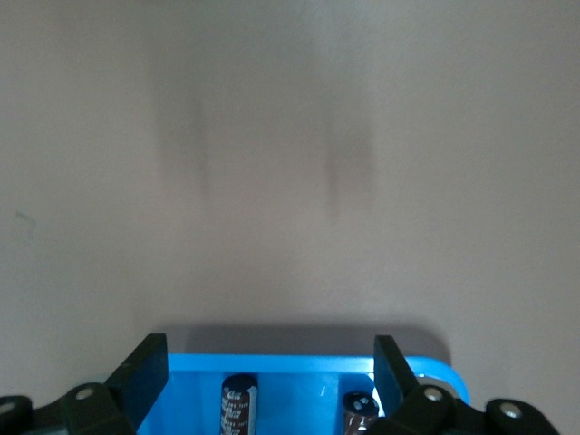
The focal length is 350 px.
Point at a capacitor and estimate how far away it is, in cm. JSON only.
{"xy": [238, 387], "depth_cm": 27.7}
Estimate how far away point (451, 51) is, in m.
0.246
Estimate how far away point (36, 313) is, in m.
0.312
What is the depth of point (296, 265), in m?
0.281
